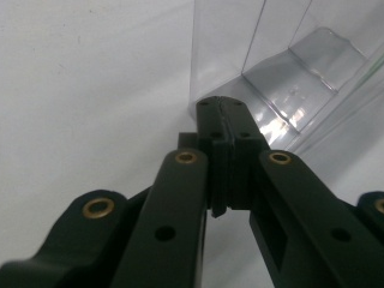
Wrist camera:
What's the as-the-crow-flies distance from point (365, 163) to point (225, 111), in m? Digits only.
0.09

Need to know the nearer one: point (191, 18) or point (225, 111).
point (225, 111)

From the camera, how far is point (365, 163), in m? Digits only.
0.14

